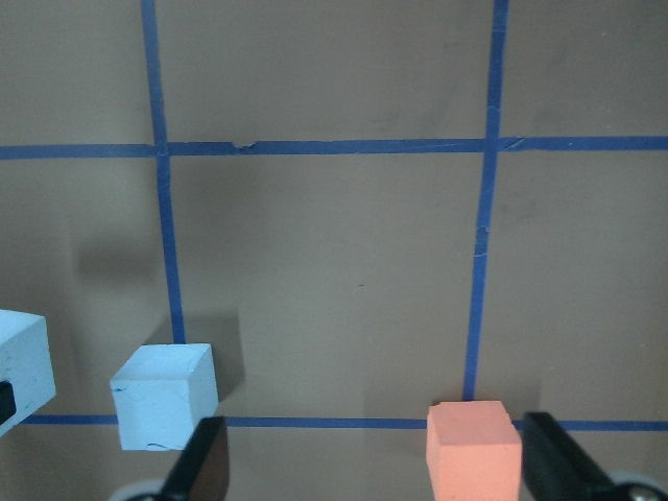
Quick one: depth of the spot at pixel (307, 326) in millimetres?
402 millimetres
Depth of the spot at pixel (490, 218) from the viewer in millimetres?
370 millimetres
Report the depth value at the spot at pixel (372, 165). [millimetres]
362 millimetres
